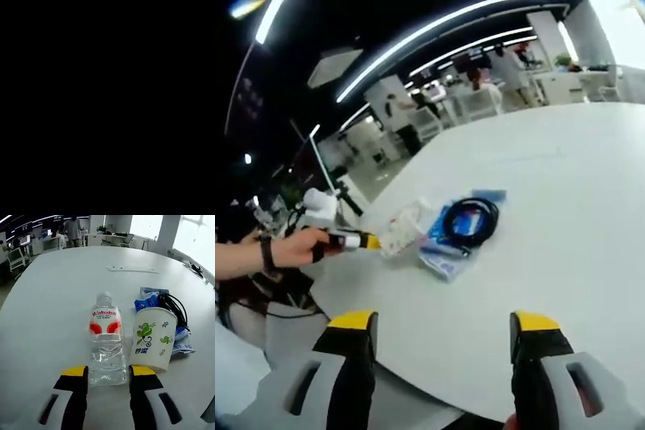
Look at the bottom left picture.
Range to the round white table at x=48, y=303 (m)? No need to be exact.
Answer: 0.23 m.
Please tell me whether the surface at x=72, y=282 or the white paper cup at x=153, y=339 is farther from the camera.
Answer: The surface at x=72, y=282.
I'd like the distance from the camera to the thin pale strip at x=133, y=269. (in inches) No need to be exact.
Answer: 16 in.
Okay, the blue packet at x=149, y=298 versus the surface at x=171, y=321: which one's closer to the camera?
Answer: The surface at x=171, y=321.
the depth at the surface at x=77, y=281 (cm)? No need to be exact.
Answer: 30 cm.
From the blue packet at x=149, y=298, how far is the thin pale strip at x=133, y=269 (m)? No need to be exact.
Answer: 0.27 m.
